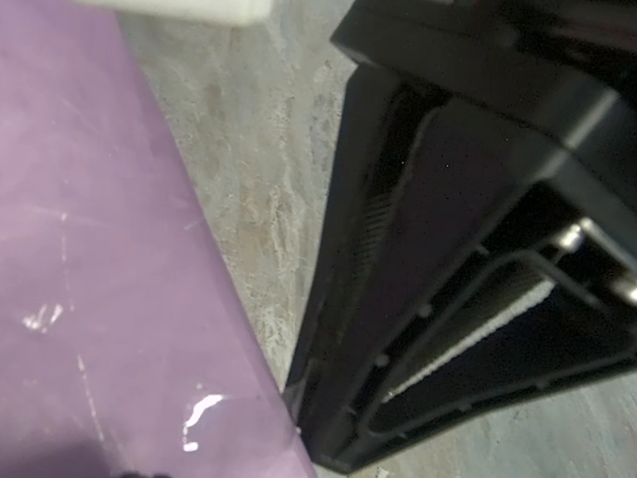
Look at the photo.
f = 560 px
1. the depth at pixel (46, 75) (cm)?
9.2 cm.
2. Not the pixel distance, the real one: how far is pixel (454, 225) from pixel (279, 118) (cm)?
19.1 cm.
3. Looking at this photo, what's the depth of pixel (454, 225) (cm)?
10.3 cm.
